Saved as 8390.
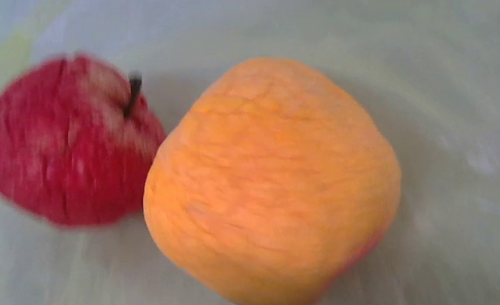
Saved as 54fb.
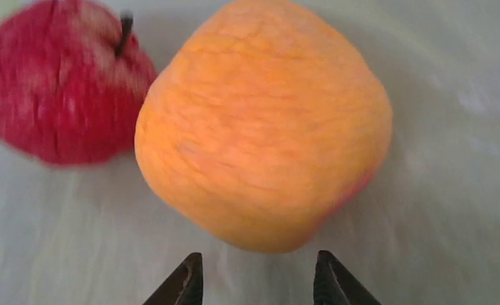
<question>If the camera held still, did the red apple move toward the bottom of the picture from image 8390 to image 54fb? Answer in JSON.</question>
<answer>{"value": "no"}</answer>
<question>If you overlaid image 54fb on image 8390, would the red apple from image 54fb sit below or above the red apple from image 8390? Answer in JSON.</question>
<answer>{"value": "above"}</answer>
